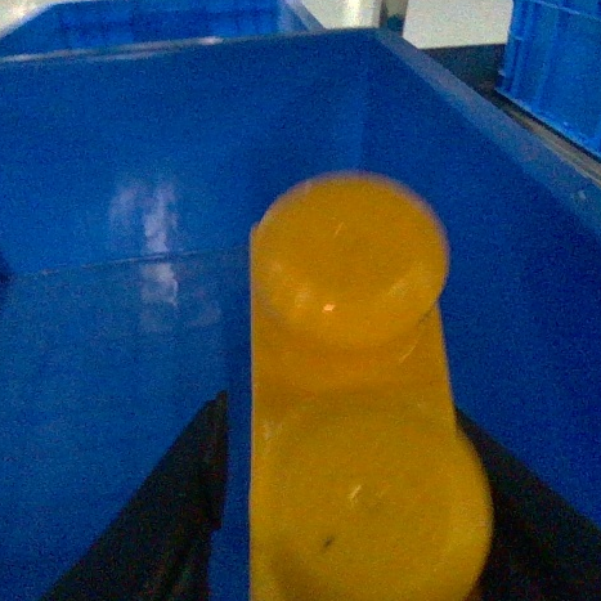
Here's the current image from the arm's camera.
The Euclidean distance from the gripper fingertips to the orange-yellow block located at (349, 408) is 1.1 inches.
